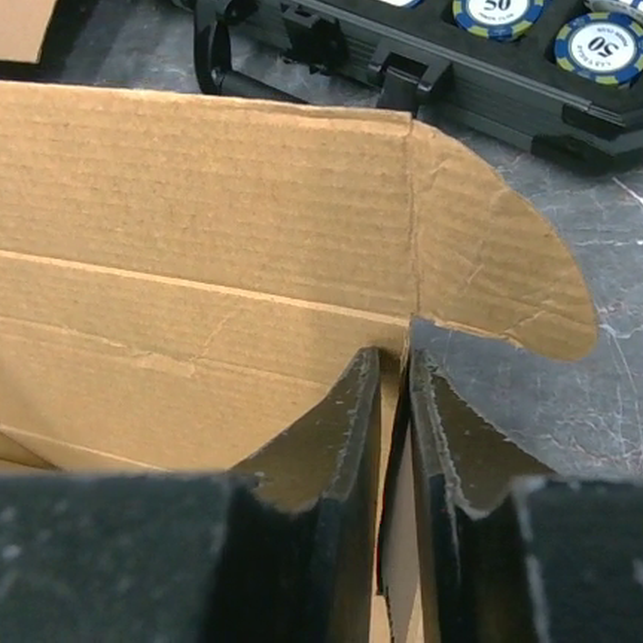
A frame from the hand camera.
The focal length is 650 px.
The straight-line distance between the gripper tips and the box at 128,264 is 68 millimetres.
